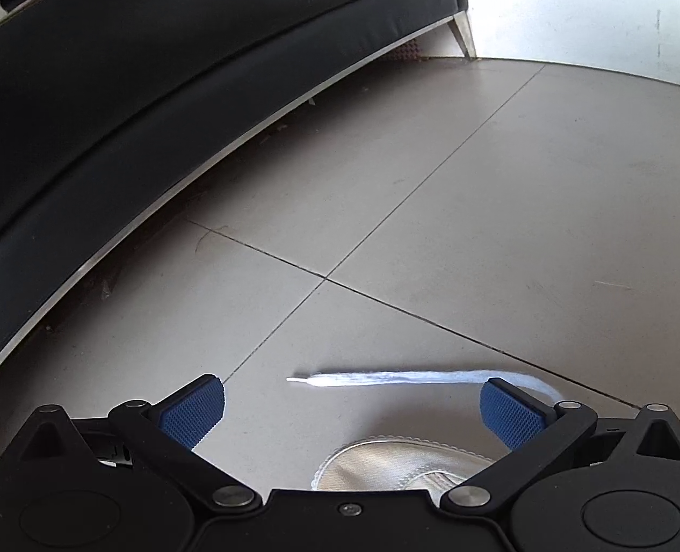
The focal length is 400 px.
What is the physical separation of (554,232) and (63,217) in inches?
19.95

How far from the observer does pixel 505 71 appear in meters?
0.679

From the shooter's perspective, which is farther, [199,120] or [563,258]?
[199,120]

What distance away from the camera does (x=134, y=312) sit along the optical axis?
1.560 feet

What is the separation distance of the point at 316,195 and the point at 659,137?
19.43 inches

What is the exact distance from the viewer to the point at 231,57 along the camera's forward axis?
1.439 feet

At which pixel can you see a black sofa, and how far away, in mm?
(135,67), 351 mm

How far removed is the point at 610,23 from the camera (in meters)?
0.509

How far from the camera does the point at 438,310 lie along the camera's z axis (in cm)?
33.6

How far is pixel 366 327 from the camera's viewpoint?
1.140ft

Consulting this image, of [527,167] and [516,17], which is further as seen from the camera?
[516,17]

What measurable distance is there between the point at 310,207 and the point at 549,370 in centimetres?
34.8

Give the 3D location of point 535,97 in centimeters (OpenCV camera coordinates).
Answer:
(31.9, -29.8, 56.6)

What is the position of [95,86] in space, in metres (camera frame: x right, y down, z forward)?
(-0.251, -0.193, 0.323)

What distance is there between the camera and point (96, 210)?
38.8 centimetres

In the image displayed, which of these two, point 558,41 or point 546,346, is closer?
point 546,346

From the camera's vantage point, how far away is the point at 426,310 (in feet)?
1.117

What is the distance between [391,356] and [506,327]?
0.096 meters
